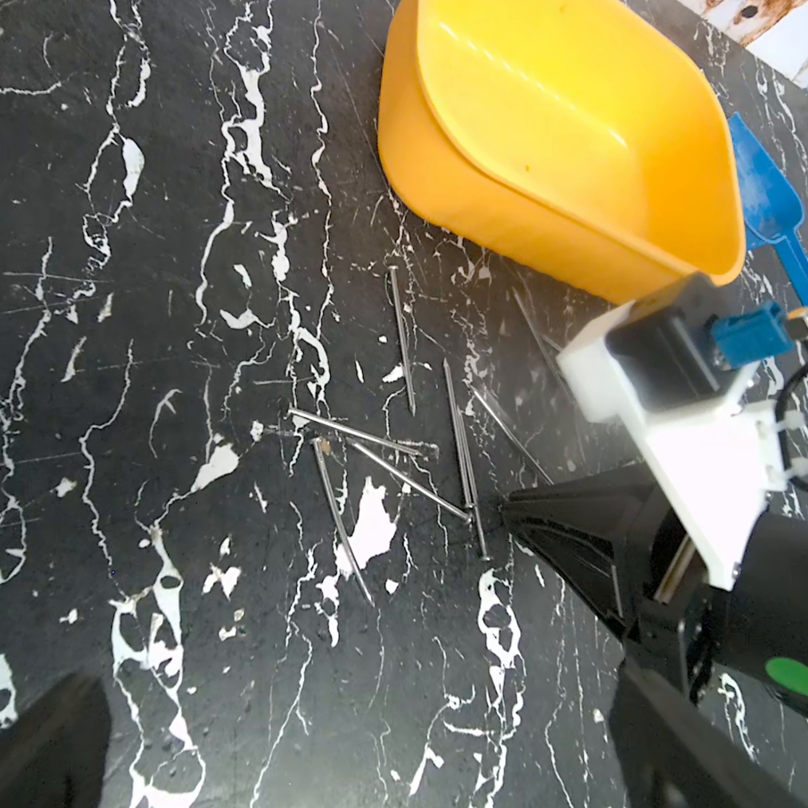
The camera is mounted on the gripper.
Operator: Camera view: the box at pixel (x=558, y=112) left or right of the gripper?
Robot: Right.
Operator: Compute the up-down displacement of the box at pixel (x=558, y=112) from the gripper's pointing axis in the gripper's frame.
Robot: Up: 8.6 centimetres.
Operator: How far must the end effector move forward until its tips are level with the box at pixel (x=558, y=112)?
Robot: 35.6 centimetres.
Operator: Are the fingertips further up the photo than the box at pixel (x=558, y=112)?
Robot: No.
